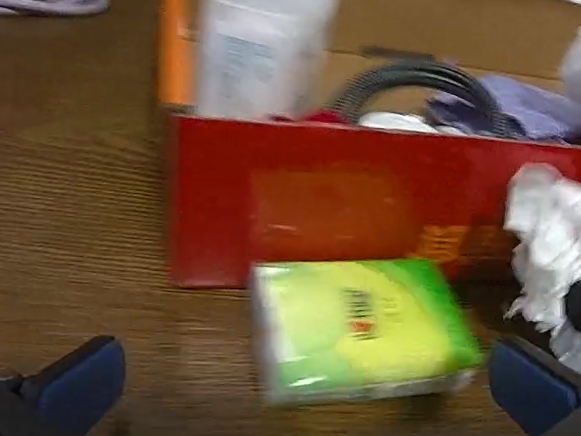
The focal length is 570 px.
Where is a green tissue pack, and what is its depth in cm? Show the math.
Pixel: (338, 328)
Edges: (255, 334), (466, 322)
Apparent size = √((466 - 255)² + (334 - 322)²) = 211 px
Actual size ≈ 6.9 cm
Distance from the camera = focal length · actual size / apparent size = 570 · 6.9 / 211 = 18.6 cm
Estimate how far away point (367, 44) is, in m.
0.393
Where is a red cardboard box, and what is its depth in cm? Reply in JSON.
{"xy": [253, 189], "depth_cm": 17.3}
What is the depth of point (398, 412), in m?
0.173
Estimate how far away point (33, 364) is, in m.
0.161
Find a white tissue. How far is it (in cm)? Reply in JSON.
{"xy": [568, 234], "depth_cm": 17.7}
